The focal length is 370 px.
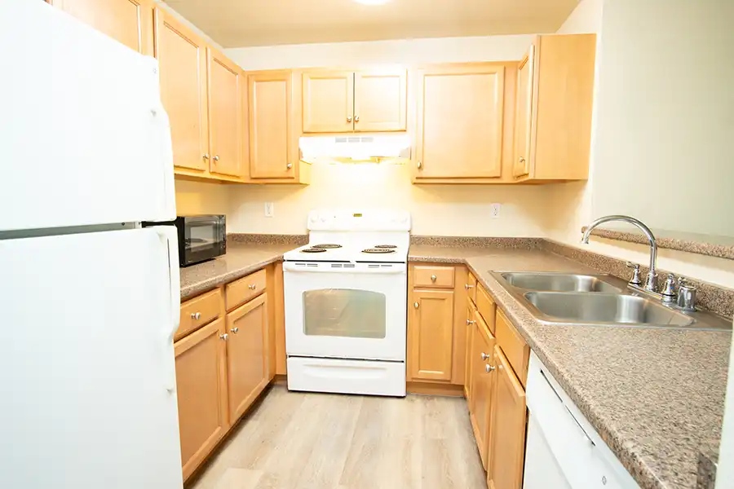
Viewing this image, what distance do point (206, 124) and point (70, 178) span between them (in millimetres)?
1486

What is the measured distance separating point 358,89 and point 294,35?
2.13ft

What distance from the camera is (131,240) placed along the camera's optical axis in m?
0.94

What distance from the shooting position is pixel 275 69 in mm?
2727

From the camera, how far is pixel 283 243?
3002 millimetres

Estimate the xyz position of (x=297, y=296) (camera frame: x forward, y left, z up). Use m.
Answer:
(2.38, 0.44, -0.33)

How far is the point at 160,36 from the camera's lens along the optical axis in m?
1.69

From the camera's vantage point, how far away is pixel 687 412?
0.61 m

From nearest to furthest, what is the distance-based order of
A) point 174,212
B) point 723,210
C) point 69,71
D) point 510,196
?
point 69,71 < point 174,212 < point 723,210 < point 510,196

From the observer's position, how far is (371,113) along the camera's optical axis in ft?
8.36

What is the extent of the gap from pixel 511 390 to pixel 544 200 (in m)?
1.91

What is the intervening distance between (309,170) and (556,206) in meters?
1.80

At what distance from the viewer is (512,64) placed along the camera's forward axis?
2.40 metres

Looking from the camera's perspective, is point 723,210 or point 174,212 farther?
point 723,210

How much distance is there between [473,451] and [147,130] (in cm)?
195

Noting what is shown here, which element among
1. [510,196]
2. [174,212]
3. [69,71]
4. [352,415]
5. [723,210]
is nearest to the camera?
[69,71]

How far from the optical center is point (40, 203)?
2.31ft

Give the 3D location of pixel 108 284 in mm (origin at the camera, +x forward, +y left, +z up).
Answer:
(865, 600, -94)

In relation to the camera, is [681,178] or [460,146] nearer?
[681,178]

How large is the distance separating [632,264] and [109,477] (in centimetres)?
188

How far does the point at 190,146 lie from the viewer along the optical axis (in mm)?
1945

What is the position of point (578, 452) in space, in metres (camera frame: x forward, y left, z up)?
(0.71, -0.40, -0.40)

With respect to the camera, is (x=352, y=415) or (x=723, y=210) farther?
(x=352, y=415)
